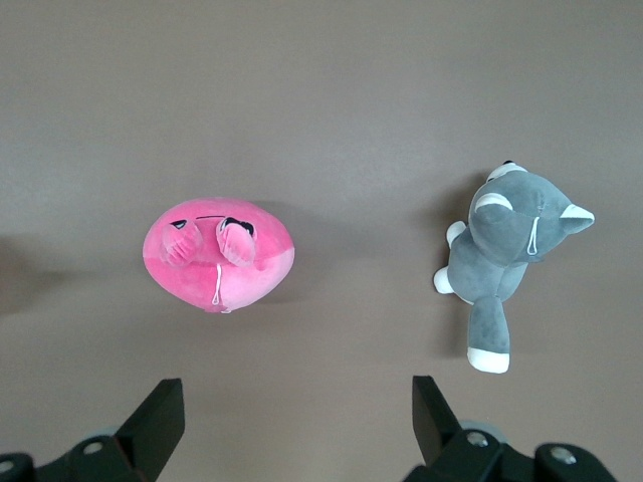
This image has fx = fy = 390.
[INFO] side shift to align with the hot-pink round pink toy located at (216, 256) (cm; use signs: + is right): -11
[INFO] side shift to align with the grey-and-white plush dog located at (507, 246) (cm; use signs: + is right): 23
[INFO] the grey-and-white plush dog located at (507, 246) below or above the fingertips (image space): above
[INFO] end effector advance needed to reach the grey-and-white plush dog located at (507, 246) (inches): 12
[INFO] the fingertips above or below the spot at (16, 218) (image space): below
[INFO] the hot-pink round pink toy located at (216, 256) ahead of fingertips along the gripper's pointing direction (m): 0.27
